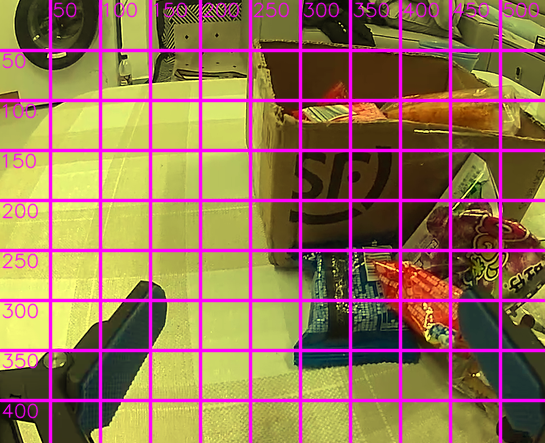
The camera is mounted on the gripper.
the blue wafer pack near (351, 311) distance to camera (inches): 9
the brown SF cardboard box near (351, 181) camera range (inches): 9
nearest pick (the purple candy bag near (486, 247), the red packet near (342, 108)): purple candy bag
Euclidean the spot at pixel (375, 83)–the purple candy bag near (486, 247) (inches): 10
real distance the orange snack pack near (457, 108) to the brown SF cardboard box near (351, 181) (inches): 5
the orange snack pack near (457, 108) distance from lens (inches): 10
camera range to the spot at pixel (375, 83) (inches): 14
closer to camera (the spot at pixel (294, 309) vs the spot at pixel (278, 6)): spot at pixel (294, 309)
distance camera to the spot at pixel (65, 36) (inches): 66
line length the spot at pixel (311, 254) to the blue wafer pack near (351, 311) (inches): 2
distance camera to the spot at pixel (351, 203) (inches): 9
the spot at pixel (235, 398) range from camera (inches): 8
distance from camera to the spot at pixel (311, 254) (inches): 10
